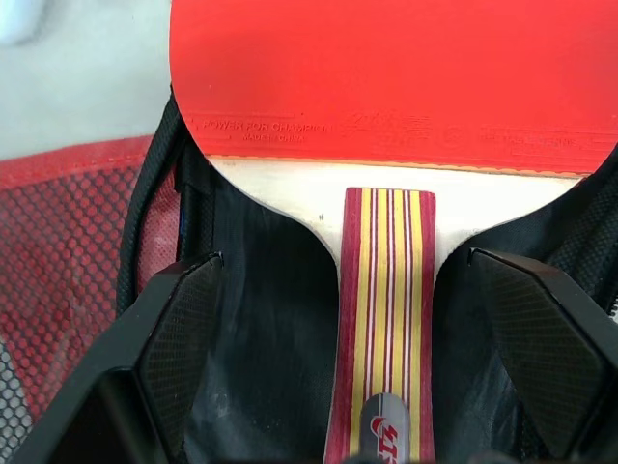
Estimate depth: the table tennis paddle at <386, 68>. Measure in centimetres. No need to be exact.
11 centimetres

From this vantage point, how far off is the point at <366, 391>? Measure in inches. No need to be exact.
4 inches

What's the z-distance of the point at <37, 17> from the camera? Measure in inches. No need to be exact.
7 inches

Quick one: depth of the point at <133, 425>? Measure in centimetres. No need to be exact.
6 centimetres

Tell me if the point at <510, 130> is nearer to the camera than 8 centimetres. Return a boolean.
false

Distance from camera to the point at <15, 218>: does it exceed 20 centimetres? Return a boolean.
false

